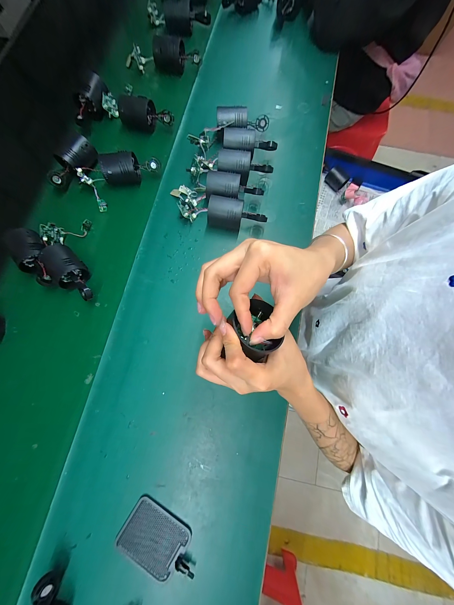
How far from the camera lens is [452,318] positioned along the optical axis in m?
0.173

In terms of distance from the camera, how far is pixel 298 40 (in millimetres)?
580

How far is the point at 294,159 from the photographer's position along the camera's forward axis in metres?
0.486

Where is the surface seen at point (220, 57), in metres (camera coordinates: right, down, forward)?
(-0.019, -0.721, 0.611)

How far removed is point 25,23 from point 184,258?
0.905 meters

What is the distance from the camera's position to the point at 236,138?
0.434 meters

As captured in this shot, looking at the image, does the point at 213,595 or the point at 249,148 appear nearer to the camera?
the point at 213,595

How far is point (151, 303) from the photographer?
40.1 cm

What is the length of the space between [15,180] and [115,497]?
99.1cm

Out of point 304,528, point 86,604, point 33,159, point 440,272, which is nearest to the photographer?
point 440,272

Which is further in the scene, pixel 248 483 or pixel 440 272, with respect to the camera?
pixel 248 483

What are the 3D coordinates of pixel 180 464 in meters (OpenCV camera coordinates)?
(-0.076, 0.268, 0.343)

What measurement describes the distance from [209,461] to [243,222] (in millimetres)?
450

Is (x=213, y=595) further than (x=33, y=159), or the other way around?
(x=33, y=159)

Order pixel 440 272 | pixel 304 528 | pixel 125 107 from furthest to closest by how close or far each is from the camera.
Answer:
pixel 304 528, pixel 125 107, pixel 440 272

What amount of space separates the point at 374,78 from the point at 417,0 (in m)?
0.189

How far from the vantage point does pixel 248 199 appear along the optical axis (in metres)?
0.453

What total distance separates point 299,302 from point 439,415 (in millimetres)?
149

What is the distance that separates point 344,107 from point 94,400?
4.054 ft

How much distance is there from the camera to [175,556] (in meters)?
0.315

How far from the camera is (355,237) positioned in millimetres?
321

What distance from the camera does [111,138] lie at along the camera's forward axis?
0.505 metres

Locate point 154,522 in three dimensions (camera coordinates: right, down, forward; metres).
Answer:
(-0.113, 0.343, 0.324)
